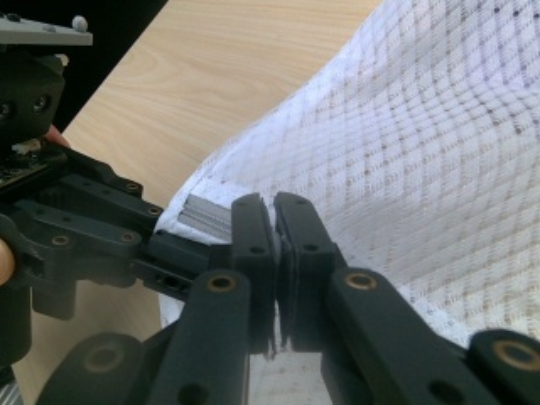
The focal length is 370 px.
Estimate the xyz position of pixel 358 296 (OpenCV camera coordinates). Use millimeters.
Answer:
(16, 17, 67)

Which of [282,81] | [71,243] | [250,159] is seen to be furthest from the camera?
[282,81]

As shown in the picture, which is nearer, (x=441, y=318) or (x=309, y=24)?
(x=441, y=318)

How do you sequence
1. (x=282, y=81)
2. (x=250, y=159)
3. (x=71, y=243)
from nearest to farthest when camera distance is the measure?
(x=71, y=243), (x=250, y=159), (x=282, y=81)

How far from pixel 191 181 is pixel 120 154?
20.1cm

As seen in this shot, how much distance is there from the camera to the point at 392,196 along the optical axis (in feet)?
0.460

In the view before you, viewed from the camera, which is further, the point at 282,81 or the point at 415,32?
the point at 282,81

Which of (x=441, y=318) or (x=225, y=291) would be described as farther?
(x=441, y=318)

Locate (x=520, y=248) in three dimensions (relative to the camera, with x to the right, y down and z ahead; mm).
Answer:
(84, 16, 132)

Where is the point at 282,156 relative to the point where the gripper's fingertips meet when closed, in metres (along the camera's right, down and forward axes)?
(0.006, -0.026, 0.025)

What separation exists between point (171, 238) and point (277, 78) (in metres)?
0.167

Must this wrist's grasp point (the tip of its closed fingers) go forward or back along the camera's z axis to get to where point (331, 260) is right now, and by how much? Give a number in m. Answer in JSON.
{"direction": "back", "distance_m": 0.038}

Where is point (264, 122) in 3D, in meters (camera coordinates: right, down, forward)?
(-0.003, -0.032, 0.145)

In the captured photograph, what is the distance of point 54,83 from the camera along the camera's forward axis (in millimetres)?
113

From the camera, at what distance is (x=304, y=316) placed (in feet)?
0.254

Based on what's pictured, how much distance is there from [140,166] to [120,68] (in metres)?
0.158

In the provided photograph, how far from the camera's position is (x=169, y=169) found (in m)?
0.255

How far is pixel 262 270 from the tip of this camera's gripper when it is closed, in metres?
0.038

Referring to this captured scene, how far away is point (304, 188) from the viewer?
13.6cm

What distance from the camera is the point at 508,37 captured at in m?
0.148

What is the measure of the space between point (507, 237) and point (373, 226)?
0.143ft

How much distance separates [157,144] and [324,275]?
0.756ft

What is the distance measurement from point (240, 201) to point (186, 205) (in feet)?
0.067

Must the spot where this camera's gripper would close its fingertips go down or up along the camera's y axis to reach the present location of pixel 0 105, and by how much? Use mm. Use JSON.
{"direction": "up", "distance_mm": 36}

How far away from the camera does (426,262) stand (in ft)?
0.464

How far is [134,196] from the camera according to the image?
0.134m

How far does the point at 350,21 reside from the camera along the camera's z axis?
238 millimetres
